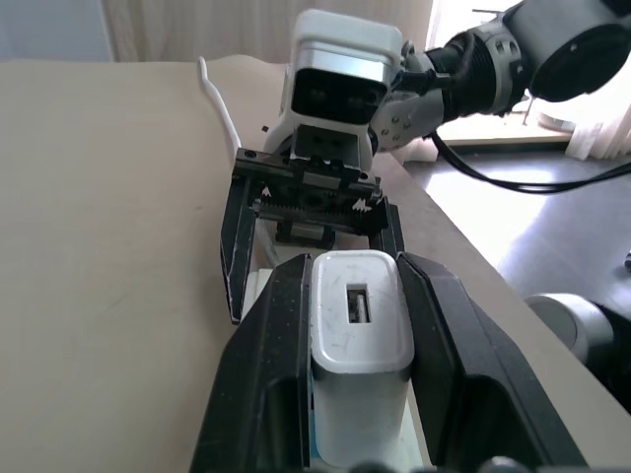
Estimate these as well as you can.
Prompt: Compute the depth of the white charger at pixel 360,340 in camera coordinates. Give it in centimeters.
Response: approximately 7.9 cm

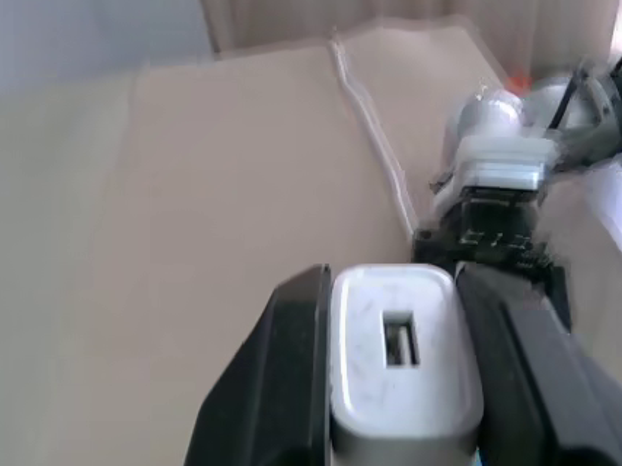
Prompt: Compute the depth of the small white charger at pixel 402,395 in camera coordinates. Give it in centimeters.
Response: approximately 7.7 cm

